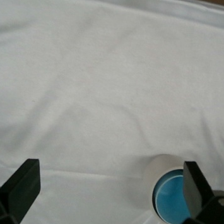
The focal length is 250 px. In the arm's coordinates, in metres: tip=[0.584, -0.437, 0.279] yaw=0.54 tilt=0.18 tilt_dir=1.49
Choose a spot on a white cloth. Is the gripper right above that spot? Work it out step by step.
White cloth: at (113, 64)
Going straight down, the gripper lands at: (106, 123)
Error right in the image ≈ 0.014 m
Error up in the image ≈ 0.106 m
Image right, in the arm's axes = (cos(yaw), sin(yaw)) = (cos(0.54), sin(0.54)) = (0.858, 0.514)
Image up, in the arm's axes = (-sin(yaw), cos(yaw)) = (-0.514, 0.858)
Move = error right × image right + error up × image up = 0.014 × (0.858, 0.514) + 0.106 × (-0.514, 0.858) = (-0.042, 0.098) m
Goal = tip + move = (0.584, -0.437) + (-0.042, 0.098) = (0.542, -0.339) m
Distance to move = √((-0.042)² + 0.098²) = 0.107 m
Lined up (within 0.02 m)? 0.107 ≥ 0.02, so no
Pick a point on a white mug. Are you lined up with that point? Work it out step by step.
White mug: at (161, 168)
Going straight down, the gripper lands at: (106, 123)
Error right in the image ≈ 0.090 m
Error up in the image ≈ -0.074 m
Image right, in the arm's axes = (cos(yaw), sin(yaw)) = (cos(0.54), sin(0.54)) = (0.858, 0.514)
Image up, in the arm's axes = (-sin(yaw), cos(yaw)) = (-0.514, 0.858)
Move = error right × image right + error up × image up = 0.090 × (0.858, 0.514) + (-0.074) × (-0.514, 0.858) = (0.115, -0.017) m
Goal = tip + move = (0.584, -0.437) + (0.115, -0.017) = (0.699, -0.454) m
Distance to move = √(0.115² + (-0.017)²) = 0.116 m
Lined up (within 0.02 m)? 0.116 ≥ 0.02, so no
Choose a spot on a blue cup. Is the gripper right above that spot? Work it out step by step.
Blue cup: at (173, 202)
Going straight down, the gripper lands at: (106, 123)
Error right in the image ≈ 0.098 m
Error up in the image ≈ -0.113 m
Image right, in the arm's axes = (cos(yaw), sin(yaw)) = (cos(0.54), sin(0.54)) = (0.858, 0.514)
Image up, in the arm's axes = (-sin(yaw), cos(yaw)) = (-0.514, 0.858)
Move = error right × image right + error up × image up = 0.098 × (0.858, 0.514) + (-0.113) × (-0.514, 0.858) = (0.142, -0.047) m
Goal = tip + move = (0.584, -0.437) + (0.142, -0.047) = (0.726, -0.484) m
Distance to move = √(0.142² + (-0.047)²) = 0.150 m
Lined up (within 0.02 m)? 0.150 ≥ 0.02, so no
